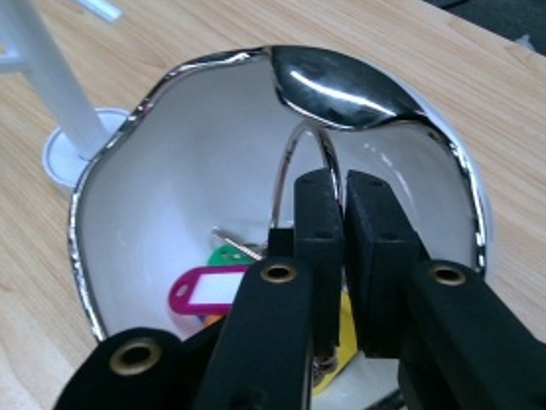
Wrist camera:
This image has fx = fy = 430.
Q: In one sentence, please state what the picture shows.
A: The picture shows a black gripper holding a metal ring above colourful tags in a white, silver-rimmed bowl on a wood-grain surface.
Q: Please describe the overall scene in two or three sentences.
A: A black gripper reaches into a white bowl with a shiny silver rim, its jaws closed around a metal ring. Colourful tags, including pink, green and yellow ones, lie inside the bowl. The bowl rests on a light wood-grain surface, and a white post with a round base stands beside it on the left.
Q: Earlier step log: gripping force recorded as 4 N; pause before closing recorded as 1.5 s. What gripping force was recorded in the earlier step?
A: The recorded gripping force was 4 N.
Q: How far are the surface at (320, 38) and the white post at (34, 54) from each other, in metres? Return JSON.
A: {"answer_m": 0.187}
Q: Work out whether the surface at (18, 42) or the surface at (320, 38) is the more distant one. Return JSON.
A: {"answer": "surface at (320, 38)"}
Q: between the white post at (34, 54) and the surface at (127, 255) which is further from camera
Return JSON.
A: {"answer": "white post at (34, 54)"}
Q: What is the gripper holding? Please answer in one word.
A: Ring
